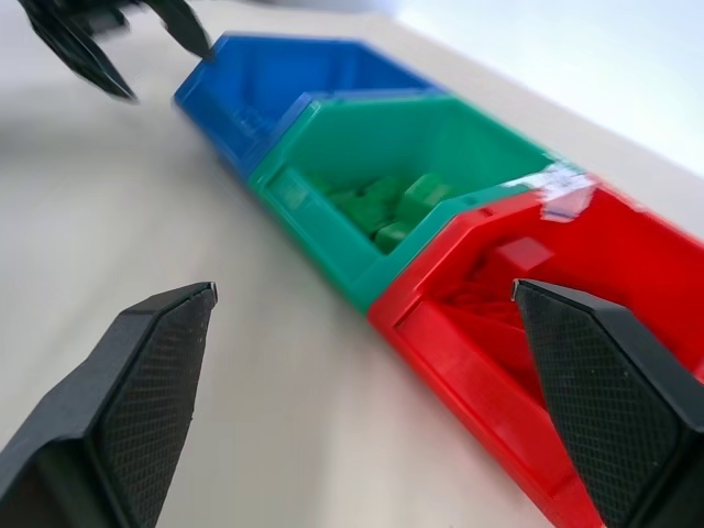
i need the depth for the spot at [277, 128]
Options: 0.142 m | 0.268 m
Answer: 0.268 m
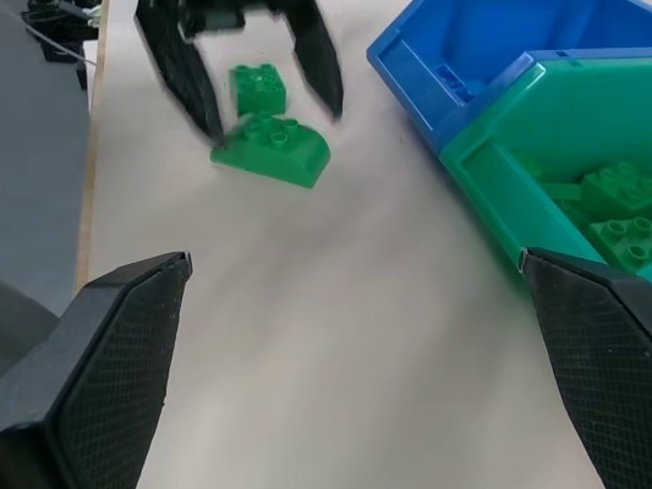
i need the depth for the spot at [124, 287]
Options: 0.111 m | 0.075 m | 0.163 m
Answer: 0.075 m
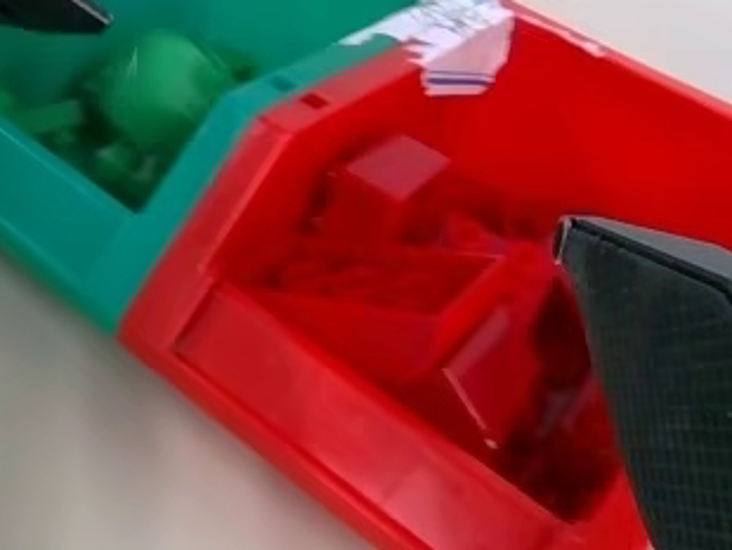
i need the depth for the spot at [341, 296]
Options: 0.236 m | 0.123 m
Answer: 0.236 m
